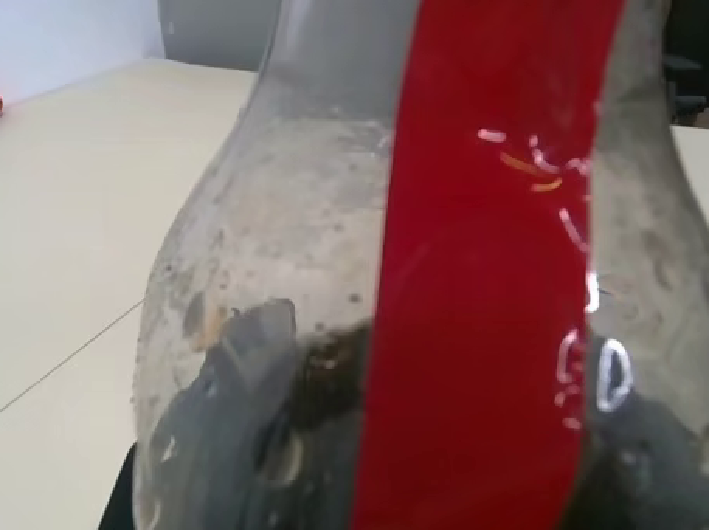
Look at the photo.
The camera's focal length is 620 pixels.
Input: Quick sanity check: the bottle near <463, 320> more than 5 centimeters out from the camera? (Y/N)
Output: Y
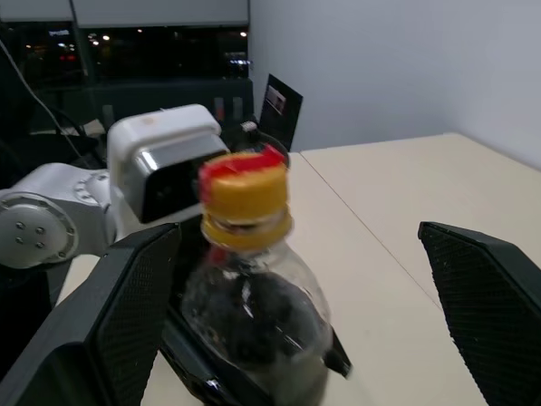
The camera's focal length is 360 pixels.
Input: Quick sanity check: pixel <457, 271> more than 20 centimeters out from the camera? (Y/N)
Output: N
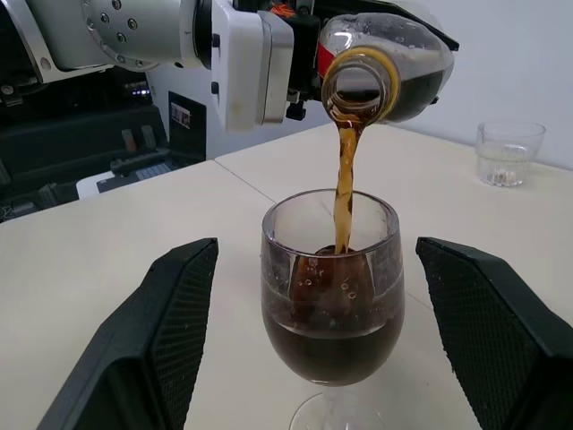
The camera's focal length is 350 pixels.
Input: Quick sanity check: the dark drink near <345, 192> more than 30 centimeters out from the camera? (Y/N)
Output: N
